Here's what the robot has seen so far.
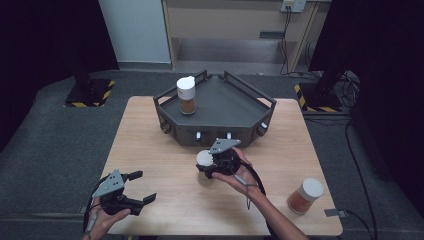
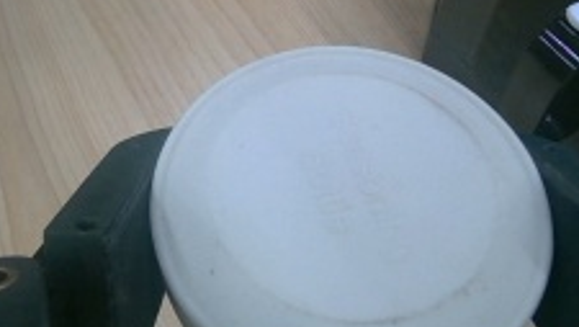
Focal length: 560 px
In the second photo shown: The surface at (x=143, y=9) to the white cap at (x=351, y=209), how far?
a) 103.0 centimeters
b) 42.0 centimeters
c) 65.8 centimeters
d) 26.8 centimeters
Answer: d) 26.8 centimeters
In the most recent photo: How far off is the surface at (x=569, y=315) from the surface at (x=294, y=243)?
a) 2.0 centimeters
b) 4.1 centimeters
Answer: b) 4.1 centimeters
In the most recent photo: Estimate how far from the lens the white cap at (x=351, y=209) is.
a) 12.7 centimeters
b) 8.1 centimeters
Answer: b) 8.1 centimeters
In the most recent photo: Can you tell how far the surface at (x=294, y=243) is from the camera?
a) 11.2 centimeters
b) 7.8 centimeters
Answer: b) 7.8 centimeters
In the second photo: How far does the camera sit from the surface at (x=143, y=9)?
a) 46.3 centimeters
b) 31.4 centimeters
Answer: b) 31.4 centimeters
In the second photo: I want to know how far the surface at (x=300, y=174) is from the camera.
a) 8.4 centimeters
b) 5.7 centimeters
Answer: a) 8.4 centimeters
